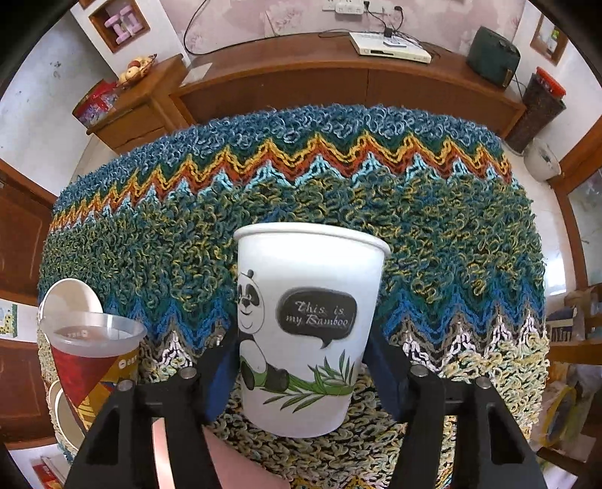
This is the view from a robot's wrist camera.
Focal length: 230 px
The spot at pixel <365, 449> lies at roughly 113 mm from the camera.
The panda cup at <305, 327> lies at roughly 77 mm from the camera.
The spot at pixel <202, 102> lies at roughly 805 mm from the camera.
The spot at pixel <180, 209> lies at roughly 166 mm from the camera.
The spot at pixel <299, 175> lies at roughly 161 mm from the camera.
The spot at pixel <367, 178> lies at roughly 153 mm from the camera.
